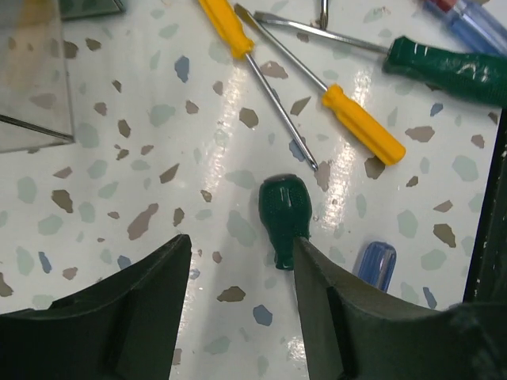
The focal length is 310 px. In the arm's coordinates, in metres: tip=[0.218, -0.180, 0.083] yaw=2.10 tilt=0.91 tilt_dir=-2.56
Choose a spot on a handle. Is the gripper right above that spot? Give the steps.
Handle: pixel (223, 21)
Going straight down, the gripper lands at: (251, 234)
Error right in the picture ≈ -0.020 m
Error up in the picture ≈ 0.146 m
Picture right, in the arm's axes = (cos(yaw), sin(yaw)) = (cos(2.10), sin(2.10)) = (-0.505, 0.863)
Picture up, in the arm's axes = (-sin(yaw), cos(yaw)) = (-0.863, -0.505)
Move = error right · picture right + error up · picture up = -0.020 · (-0.505, 0.863) + 0.146 · (-0.863, -0.505) = (-0.116, -0.091) m
Target = tip + move = (0.218, -0.180) + (-0.116, -0.091) = (0.102, -0.271) m
Distance to move = √((-0.116)² + (-0.091)²) = 0.147 m
Lined up (within 0.02 m)? 0.147 ≥ 0.02, so no
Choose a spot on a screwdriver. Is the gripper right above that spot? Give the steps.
Screwdriver: pixel (349, 112)
Going straight down, the gripper lands at: (251, 234)
Error right in the picture ≈ 0.065 m
Error up in the picture ≈ 0.082 m
Picture right, in the arm's axes = (cos(yaw), sin(yaw)) = (cos(2.10), sin(2.10)) = (-0.505, 0.863)
Picture up, in the arm's axes = (-sin(yaw), cos(yaw)) = (-0.863, -0.505)
Move = error right · picture right + error up · picture up = 0.065 · (-0.505, 0.863) + 0.082 · (-0.863, -0.505) = (-0.104, 0.015) m
Target = tip + move = (0.218, -0.180) + (-0.104, 0.015) = (0.114, -0.165) m
Distance to move = √((-0.104)² + 0.015²) = 0.105 m
Lined up (within 0.02 m)? 0.105 ≥ 0.02, so no
